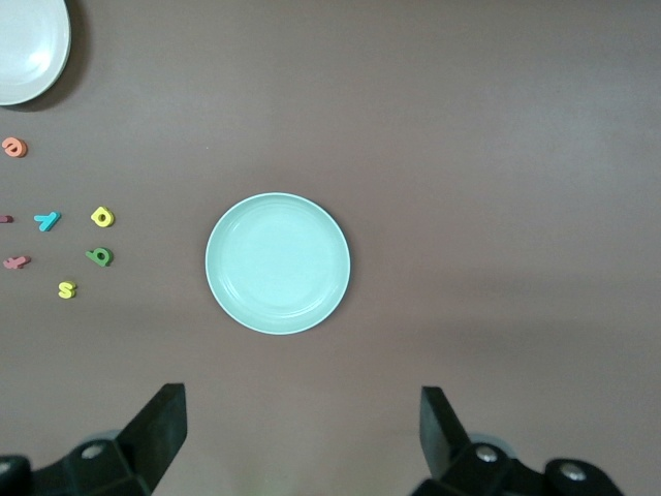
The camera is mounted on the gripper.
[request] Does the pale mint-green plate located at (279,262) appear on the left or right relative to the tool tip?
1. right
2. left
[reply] 2
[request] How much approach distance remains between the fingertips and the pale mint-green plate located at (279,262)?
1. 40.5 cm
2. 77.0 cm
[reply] 1
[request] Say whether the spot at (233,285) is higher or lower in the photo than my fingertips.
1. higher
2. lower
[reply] 1
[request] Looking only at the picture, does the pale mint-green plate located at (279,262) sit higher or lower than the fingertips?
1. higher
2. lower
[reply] 1
